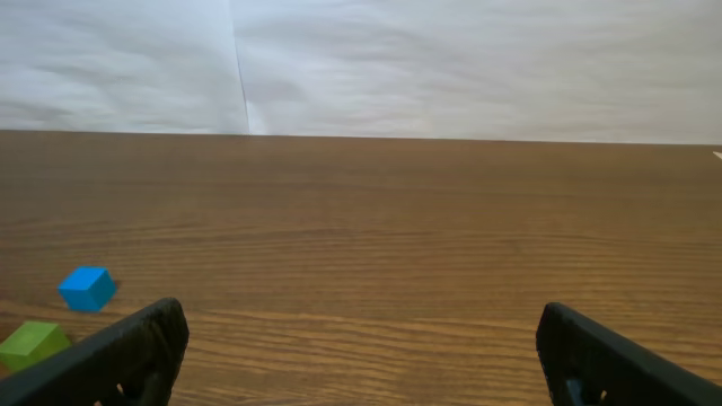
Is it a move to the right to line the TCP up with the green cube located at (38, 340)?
Nope.
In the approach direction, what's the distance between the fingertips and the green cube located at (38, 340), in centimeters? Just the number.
10.7
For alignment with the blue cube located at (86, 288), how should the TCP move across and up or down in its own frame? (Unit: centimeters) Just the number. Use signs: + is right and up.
-23.2, -13.1
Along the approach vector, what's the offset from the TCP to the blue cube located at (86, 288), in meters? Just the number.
0.160
